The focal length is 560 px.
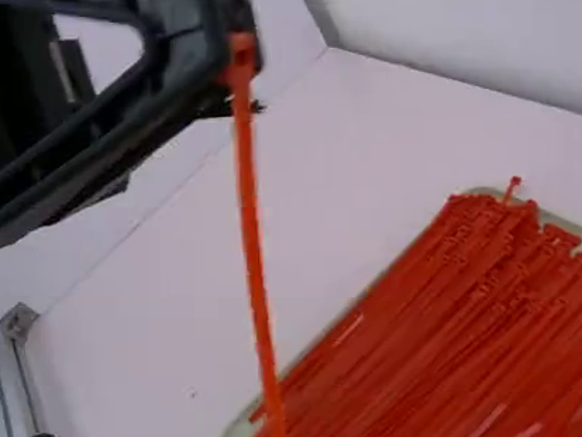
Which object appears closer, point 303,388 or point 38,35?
point 38,35

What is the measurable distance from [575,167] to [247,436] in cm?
40.9

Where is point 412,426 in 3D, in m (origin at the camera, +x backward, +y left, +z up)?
(-0.429, -0.098, -0.168)

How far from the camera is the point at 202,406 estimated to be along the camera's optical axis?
56.6 centimetres

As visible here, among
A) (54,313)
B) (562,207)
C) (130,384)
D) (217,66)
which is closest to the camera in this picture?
(217,66)

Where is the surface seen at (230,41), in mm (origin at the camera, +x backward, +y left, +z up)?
(-100, 10, 31)

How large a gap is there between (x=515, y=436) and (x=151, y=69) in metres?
0.387

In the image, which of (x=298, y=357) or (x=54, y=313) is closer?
(x=298, y=357)

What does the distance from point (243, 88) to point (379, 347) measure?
0.419 meters

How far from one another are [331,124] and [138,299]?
35.5 cm

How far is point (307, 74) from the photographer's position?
90.8 centimetres

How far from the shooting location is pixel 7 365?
0.729m

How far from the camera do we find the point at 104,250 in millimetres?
851

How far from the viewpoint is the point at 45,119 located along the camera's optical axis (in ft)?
0.445

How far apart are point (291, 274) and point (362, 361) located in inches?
6.43

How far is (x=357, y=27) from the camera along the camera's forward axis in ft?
2.819

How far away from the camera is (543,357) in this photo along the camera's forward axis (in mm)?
409

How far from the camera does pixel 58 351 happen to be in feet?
2.484

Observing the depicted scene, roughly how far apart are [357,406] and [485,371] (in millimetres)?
114

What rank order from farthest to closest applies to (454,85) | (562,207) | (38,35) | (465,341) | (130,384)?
(454,85)
(130,384)
(562,207)
(465,341)
(38,35)

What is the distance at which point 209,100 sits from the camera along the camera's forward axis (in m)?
0.112

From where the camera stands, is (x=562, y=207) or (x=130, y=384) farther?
(x=130, y=384)

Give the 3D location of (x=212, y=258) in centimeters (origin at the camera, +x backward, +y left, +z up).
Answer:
(-72.1, 10.1, -5.3)
